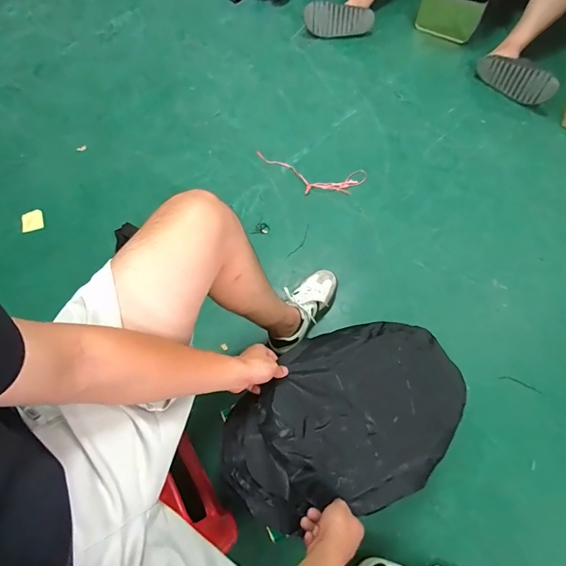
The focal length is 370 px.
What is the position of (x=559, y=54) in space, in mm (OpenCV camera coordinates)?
(1117, -922, 1486)

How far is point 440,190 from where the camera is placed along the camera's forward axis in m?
1.174

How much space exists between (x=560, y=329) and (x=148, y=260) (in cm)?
106.9

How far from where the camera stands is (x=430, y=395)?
2.166ft

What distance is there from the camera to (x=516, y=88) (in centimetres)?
131.1

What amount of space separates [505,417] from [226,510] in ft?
2.297

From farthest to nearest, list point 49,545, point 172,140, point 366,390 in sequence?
point 172,140 → point 366,390 → point 49,545

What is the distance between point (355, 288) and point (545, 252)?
60.2 cm

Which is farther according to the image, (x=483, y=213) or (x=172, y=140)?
(x=172, y=140)

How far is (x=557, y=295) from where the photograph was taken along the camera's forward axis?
3.441 ft

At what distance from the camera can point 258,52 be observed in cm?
146.2

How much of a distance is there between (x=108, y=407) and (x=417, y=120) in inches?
52.72

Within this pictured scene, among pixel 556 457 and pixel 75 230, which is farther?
pixel 75 230

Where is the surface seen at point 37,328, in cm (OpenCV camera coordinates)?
(-23.5, 4.3, 35.2)

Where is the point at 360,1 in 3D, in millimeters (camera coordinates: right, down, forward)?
(323, -1177, 1539)

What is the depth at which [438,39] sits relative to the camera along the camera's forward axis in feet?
4.995

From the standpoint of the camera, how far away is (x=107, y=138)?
127.0 cm

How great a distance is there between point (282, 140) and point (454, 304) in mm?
771

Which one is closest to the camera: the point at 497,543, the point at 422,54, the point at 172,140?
the point at 497,543

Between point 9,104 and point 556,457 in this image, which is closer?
point 556,457

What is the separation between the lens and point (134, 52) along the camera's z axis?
1.448m

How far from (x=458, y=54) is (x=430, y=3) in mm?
221

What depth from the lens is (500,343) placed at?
3.200 ft
